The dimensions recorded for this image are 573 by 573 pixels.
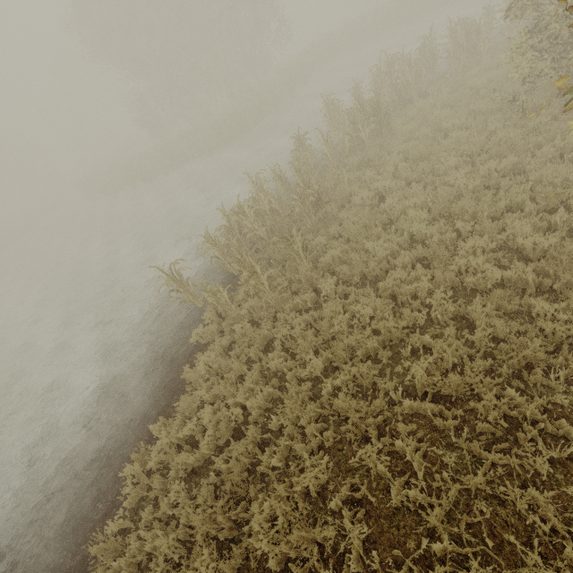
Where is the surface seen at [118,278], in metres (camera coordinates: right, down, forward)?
(-8.31, -0.38, 14.19)

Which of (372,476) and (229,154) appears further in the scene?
(229,154)

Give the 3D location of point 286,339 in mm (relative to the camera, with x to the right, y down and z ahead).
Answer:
(10, 1193, 6414)

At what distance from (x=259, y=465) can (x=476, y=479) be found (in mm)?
3459

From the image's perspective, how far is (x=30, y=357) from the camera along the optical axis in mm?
12609

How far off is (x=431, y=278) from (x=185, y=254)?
1004 cm

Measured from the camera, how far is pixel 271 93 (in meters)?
23.7

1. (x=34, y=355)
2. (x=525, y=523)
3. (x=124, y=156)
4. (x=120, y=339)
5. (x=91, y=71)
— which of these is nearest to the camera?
(x=525, y=523)

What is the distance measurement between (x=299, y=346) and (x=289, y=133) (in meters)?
16.1

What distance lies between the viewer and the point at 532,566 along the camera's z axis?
3.24m

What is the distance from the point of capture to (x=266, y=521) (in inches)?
176

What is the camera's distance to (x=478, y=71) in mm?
11719

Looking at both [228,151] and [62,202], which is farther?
[62,202]

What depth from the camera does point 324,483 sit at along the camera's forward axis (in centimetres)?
462

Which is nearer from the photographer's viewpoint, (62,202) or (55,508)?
(55,508)

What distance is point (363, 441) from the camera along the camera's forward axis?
478 centimetres

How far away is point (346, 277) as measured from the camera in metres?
7.32

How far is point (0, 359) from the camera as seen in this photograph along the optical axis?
1399 cm

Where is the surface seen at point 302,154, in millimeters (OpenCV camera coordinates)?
(624, -5258, 11406)

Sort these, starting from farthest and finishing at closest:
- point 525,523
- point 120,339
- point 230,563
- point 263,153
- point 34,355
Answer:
point 263,153
point 34,355
point 120,339
point 230,563
point 525,523

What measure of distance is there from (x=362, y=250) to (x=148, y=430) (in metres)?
7.03

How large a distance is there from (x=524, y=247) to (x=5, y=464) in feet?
48.1

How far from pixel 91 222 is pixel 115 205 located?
2.52 metres
